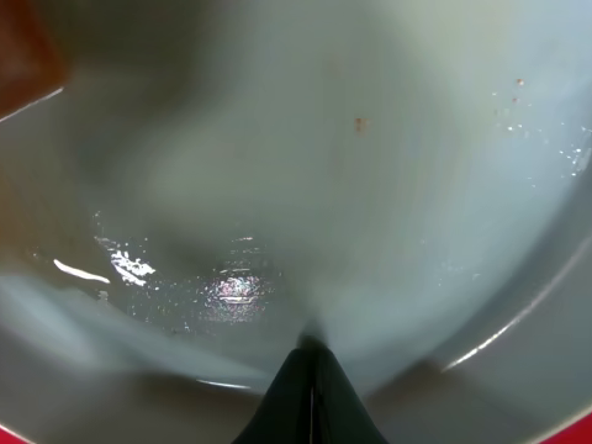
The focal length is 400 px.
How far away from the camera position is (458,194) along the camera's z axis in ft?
0.243

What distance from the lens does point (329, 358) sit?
0.084m

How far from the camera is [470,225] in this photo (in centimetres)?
7.6

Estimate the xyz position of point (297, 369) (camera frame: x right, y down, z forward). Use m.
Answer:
(0.000, 0.029, 0.080)

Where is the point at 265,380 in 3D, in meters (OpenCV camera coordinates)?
(-0.007, 0.038, 0.095)

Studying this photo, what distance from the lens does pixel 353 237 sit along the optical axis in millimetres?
79

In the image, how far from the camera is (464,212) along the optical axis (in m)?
0.075

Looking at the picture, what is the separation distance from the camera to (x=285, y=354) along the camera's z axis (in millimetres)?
93

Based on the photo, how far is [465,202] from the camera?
0.075m

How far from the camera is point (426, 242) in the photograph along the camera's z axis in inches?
3.06

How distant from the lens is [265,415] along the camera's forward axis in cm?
6.3
